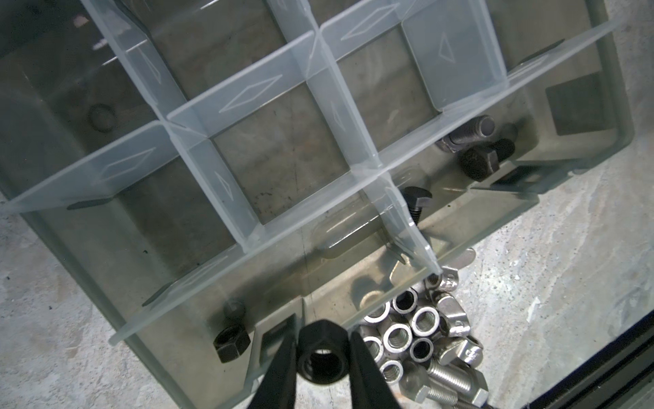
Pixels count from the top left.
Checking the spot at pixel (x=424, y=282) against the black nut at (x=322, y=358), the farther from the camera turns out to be the spot at pixel (x=424, y=282).
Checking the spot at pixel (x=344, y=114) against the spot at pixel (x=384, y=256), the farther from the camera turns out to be the spot at pixel (x=384, y=256).
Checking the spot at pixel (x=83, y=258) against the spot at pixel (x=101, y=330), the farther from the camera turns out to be the spot at pixel (x=101, y=330).
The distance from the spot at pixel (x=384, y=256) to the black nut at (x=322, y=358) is 9.0 centimetres.
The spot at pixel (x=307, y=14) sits 9.4 centimetres from the camera.
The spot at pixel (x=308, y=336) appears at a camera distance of 9.1 centimetres.
